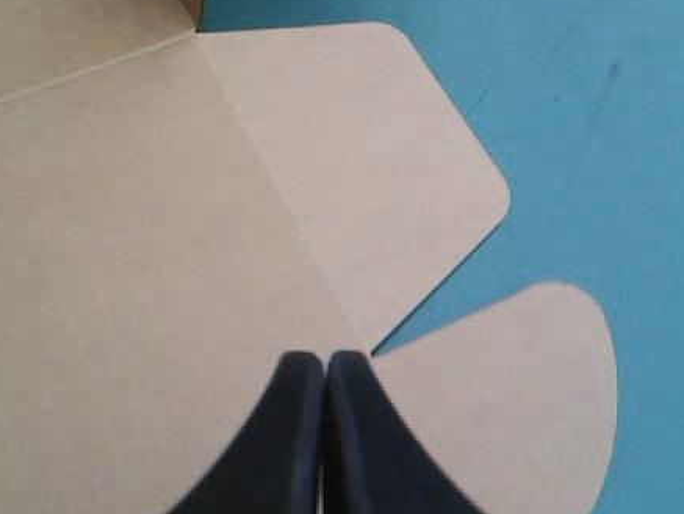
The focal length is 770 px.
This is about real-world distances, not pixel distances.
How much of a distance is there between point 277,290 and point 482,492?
11.2 centimetres

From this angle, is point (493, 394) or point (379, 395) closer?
point (379, 395)

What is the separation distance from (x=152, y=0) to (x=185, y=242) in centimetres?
13.8

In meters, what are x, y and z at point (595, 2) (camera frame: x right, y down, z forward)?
(0.135, -0.136, 0.411)

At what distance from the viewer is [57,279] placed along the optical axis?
0.321 metres

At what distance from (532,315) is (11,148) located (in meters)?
0.242

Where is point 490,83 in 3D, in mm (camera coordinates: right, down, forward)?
(74, -86, 383)

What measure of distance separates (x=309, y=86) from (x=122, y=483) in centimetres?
19.6

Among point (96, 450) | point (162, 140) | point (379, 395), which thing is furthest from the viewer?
point (162, 140)

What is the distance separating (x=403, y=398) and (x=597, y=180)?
0.463 feet

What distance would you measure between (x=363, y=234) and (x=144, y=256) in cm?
9.5

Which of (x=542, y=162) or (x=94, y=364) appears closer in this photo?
(x=94, y=364)

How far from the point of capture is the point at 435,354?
323 millimetres

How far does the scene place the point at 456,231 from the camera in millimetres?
347

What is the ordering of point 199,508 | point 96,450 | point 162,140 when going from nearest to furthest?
point 199,508 < point 96,450 < point 162,140

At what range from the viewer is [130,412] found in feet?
0.990

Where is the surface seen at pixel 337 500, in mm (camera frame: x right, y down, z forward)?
(-1, 29, 95)

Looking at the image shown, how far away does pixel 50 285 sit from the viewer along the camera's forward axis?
31.9 centimetres

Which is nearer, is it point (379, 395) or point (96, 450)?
point (379, 395)

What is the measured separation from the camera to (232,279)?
1.075ft

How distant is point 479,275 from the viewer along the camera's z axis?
1.114 feet

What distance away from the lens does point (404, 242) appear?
1.124ft

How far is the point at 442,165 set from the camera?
0.361m
